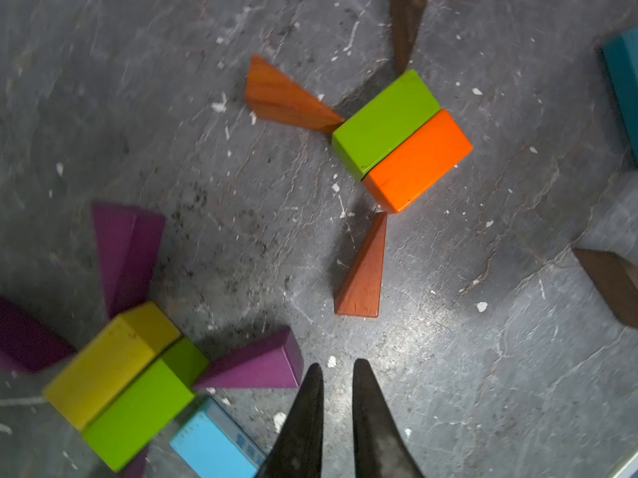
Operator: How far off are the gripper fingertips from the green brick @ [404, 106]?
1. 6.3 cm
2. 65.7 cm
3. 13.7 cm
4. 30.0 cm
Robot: 3
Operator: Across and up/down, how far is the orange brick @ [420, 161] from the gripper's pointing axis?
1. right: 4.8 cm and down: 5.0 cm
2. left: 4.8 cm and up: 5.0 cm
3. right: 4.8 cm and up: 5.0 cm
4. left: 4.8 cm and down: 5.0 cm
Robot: 3
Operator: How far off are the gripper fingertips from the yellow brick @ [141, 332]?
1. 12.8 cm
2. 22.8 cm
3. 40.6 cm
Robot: 1
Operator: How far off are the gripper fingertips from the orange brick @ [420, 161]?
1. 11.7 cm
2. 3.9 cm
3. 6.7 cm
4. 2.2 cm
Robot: 1
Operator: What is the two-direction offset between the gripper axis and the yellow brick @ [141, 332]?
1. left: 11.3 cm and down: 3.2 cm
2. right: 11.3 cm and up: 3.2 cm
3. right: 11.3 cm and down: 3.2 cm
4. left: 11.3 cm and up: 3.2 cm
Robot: 1
